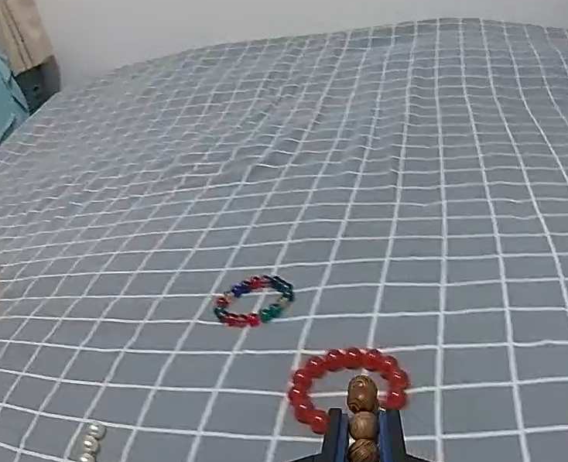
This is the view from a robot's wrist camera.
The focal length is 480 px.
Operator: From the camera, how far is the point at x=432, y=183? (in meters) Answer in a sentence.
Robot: From the viewpoint of this photo, the point at x=432, y=183 is 0.532 meters away.
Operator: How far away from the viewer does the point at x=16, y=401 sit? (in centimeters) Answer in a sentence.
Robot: From the viewpoint of this photo, the point at x=16, y=401 is 34.5 centimeters away.
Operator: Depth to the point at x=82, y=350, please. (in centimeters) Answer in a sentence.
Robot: The depth of the point at x=82, y=350 is 38.6 centimeters.
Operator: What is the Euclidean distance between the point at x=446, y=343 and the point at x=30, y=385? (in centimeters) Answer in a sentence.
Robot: The point at x=446, y=343 and the point at x=30, y=385 sit about 34.6 centimeters from each other.
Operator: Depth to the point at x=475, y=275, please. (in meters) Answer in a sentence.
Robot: From the lens, the point at x=475, y=275 is about 0.371 meters away.
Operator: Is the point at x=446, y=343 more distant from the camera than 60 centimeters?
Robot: No.
